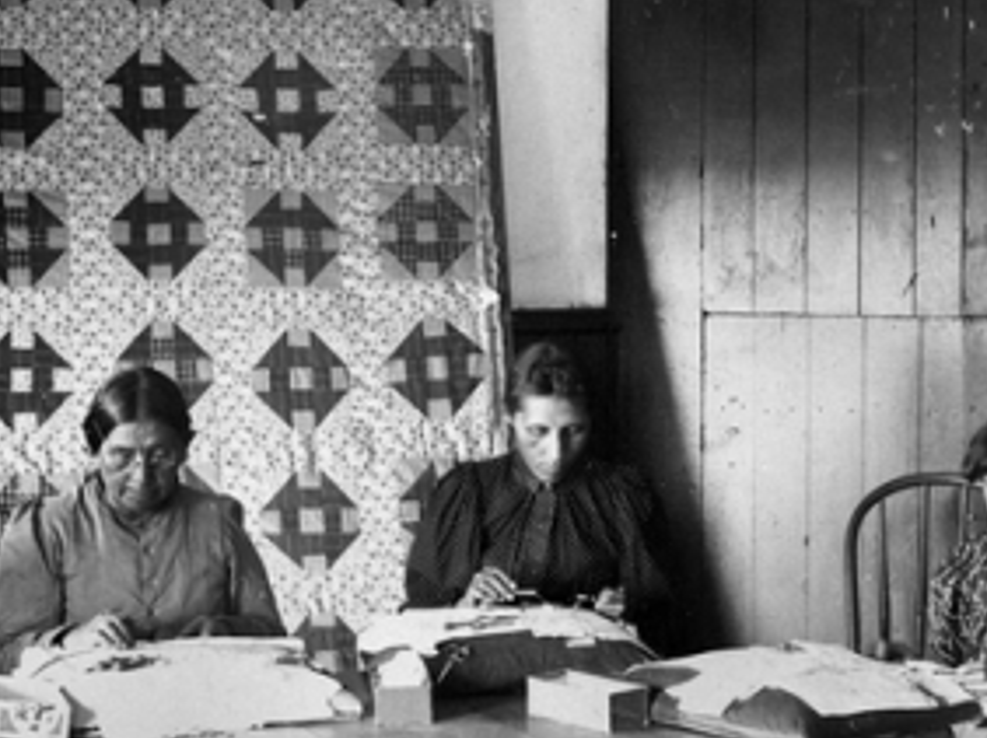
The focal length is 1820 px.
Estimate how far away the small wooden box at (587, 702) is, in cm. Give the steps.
Edges: (525, 693), (650, 715)
Physical size ≈ 21.8 cm
Size in the image = √((650 - 525)² + (715 - 693)²) = 127 px
Distance from the camera = focal length · physical size / size in the image = 1820 · 21.8 / 127 = 312.4 cm
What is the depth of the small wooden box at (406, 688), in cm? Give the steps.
Edges: (402, 649), (402, 727)
Physical size ≈ 13.4 cm
Size in the image = 727 - 649 = 78 px
Distance from the camera = focal length · physical size / size in the image = 1820 · 13.4 / 78 = 312.7 cm
